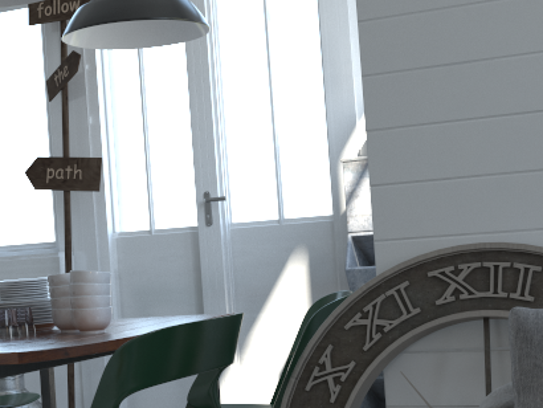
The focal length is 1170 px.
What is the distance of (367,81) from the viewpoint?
3.21 m

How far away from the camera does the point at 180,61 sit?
6.08m

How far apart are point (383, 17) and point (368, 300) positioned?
0.75 meters

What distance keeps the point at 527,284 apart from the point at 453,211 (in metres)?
0.28

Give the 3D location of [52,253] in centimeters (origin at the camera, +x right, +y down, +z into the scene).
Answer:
(-115, 26, 610)

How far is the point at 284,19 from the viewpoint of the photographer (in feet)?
19.3

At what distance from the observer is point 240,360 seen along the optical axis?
5.92m

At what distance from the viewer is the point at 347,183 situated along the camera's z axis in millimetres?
5005

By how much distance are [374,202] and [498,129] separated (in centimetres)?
37

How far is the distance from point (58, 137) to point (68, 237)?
608 mm

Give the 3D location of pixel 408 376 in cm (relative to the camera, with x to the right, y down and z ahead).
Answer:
(36, 46, 315)

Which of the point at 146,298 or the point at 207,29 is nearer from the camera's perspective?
the point at 207,29

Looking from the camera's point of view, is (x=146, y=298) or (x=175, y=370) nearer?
(x=175, y=370)

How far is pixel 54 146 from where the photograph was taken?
20.6 feet

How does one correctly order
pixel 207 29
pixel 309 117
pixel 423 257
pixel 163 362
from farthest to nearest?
1. pixel 309 117
2. pixel 207 29
3. pixel 423 257
4. pixel 163 362

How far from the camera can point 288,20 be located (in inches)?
231

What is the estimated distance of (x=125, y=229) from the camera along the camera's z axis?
6.19 meters

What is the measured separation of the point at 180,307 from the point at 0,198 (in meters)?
1.27

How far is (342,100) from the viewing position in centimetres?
568

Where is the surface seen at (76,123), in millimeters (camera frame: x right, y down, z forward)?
(-1042, -429, 6215)

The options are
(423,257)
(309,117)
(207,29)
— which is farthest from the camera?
(309,117)

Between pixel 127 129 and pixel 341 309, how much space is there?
10.7 ft

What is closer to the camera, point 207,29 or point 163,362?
point 163,362
